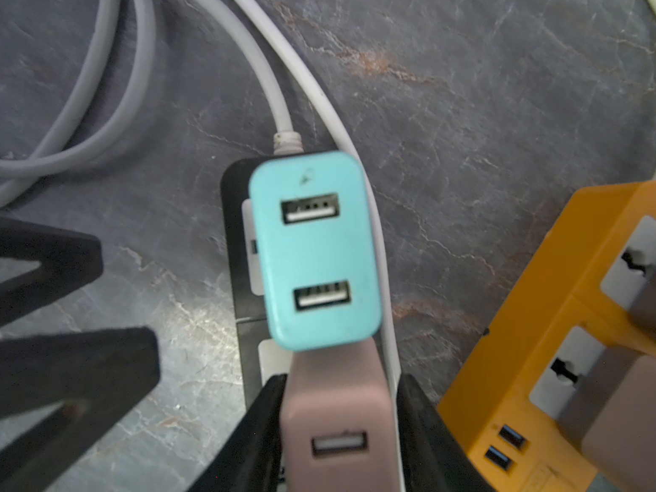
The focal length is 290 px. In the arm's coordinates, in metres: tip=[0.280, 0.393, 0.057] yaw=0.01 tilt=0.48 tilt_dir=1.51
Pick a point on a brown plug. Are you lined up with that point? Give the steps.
Brown plug: pixel (336, 423)
Where the gripper would land: (336, 392)
Gap right in the image ≈ -0.001 m
Gap up in the image ≈ 0.010 m, ignoring height (the point only appears below the landing spot because of the viewpoint)
Image right, in the arm's axes = (cos(yaw), sin(yaw)) = (cos(0.01), sin(0.01)) = (1.000, 0.010)
Image up, in the arm's axes = (-sin(yaw), cos(yaw)) = (-0.010, 1.000)
Move = gap right × image right + gap up × image up = -0.001 × (1.000, 0.010) + 0.010 × (-0.010, 1.000) = (-0.001, 0.010) m
Target = tip + move = (0.280, 0.393) + (-0.001, 0.010) = (0.279, 0.403) m
Distance to move = √((-0.001)² + 0.010²) = 0.010 m
Lined up (within 0.02 m)? 0.010 < 0.02, so yes
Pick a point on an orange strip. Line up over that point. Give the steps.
Orange strip: pixel (536, 301)
Where the gripper would land: (336, 392)
Gap right in the image ≈ 0.088 m
Gap up in the image ≈ 0.020 m
Image right, in the arm's axes = (cos(yaw), sin(yaw)) = (cos(0.01), sin(0.01)) = (1.000, 0.010)
Image up, in the arm's axes = (-sin(yaw), cos(yaw)) = (-0.010, 1.000)
Move = gap right × image right + gap up × image up = 0.088 × (1.000, 0.010) + 0.020 × (-0.010, 1.000) = (0.088, 0.021) m
Target = tip + move = (0.280, 0.393) + (0.088, 0.021) = (0.368, 0.414) m
Distance to move = √(0.088² + 0.021²) = 0.090 m
Lined up already (within 0.02 m)? 0.090 ≥ 0.02, so no
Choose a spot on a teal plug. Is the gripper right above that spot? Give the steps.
Teal plug: pixel (316, 252)
Where the gripper would land: (336, 392)
Gap right in the image ≈ -0.006 m
Gap up in the image ≈ 0.045 m
Image right, in the arm's axes = (cos(yaw), sin(yaw)) = (cos(0.01), sin(0.01)) = (1.000, 0.010)
Image up, in the arm's axes = (-sin(yaw), cos(yaw)) = (-0.010, 1.000)
Move = gap right × image right + gap up × image up = -0.006 × (1.000, 0.010) + 0.045 × (-0.010, 1.000) = (-0.006, 0.045) m
Target = tip + move = (0.280, 0.393) + (-0.006, 0.045) = (0.274, 0.438) m
Distance to move = √((-0.006)² + 0.045²) = 0.045 m
Lined up (within 0.02 m)? 0.045 ≥ 0.02, so no
